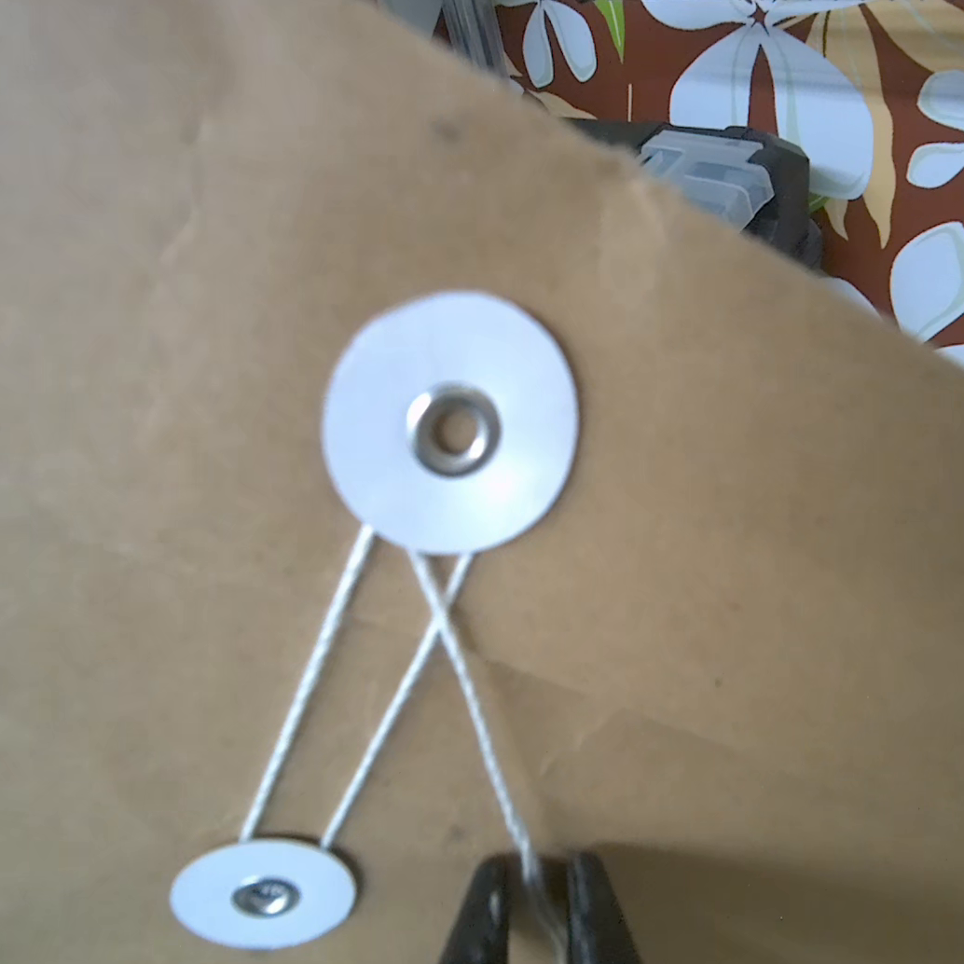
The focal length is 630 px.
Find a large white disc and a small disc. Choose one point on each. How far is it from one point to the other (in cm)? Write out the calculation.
Large white disc: at (450, 434), depth ≈ 6.7 cm
Small disc: at (264, 893), depth ≈ 9.1 cm
Offset in the image plane ≈ 6.6 cm
Depth offset = 9.1 − 6.7 = 2.4 cm
Total distance = √(offset in the image plane² + depth offset²) = √(6.6² + 2.4²) = 7.0 cm
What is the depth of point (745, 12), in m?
0.46
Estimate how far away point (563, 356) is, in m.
0.07
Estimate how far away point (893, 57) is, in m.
0.41
